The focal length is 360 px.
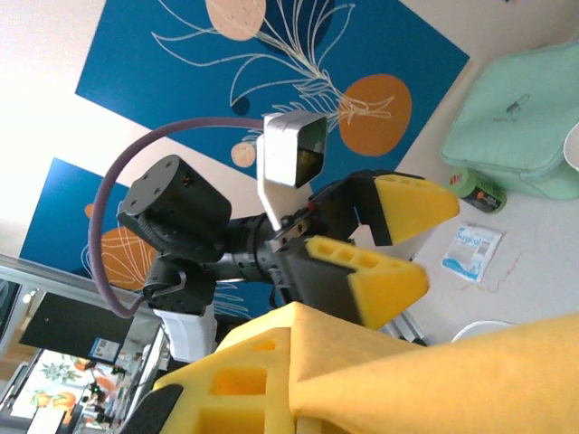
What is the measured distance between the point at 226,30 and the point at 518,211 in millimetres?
596

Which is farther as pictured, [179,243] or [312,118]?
[179,243]

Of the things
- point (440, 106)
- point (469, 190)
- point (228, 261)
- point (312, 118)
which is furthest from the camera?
point (440, 106)

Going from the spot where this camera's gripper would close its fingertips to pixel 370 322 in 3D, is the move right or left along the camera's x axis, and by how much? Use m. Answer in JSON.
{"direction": "right", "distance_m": 0.039}

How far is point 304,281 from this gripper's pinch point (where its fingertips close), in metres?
0.092

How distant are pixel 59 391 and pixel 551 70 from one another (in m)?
4.807

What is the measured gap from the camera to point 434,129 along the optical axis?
74.6cm

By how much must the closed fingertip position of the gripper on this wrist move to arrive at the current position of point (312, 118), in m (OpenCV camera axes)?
(0.014, -0.094, 0.124)

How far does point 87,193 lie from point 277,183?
58.6cm

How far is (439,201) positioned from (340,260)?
0.376 ft

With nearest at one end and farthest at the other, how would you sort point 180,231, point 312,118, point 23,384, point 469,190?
1. point 312,118
2. point 180,231
3. point 469,190
4. point 23,384

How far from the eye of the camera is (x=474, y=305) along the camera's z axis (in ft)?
2.044

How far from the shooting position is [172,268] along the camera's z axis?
12.36 inches

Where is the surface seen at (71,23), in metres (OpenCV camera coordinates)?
(-0.345, -0.308, 0.562)

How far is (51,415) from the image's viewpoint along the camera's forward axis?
116.88 inches

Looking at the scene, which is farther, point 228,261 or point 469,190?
point 469,190

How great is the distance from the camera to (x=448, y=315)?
66.3cm

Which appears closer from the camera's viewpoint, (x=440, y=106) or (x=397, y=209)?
(x=397, y=209)

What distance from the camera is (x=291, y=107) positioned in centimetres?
67.7

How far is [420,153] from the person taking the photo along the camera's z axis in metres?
0.761

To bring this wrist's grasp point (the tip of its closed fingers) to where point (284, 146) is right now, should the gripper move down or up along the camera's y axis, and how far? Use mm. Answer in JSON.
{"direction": "up", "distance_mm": 76}

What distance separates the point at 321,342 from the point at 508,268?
63.6cm

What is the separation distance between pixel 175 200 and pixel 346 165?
54.5 cm

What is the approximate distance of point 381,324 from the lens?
0.176 meters

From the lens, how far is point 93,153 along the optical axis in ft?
2.126

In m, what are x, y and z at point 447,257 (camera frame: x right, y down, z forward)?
(0.320, 0.081, 0.711)

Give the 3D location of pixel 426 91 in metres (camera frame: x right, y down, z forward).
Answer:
(0.278, -0.251, 0.708)
